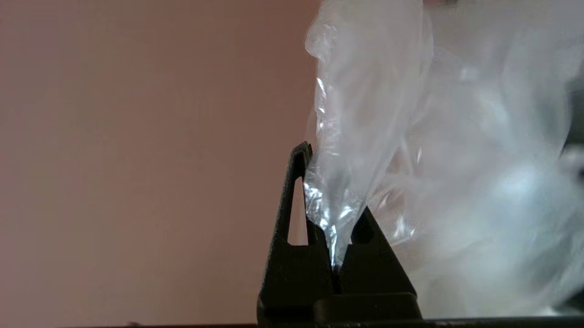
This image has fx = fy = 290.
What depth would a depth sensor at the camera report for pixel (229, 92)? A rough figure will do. 27 inches
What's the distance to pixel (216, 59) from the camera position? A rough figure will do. 27 inches
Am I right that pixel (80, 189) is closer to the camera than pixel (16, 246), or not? nope
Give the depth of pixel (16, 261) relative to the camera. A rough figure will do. 21 inches
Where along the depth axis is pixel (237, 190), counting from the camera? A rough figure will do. 26 inches
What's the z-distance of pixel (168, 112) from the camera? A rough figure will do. 27 inches
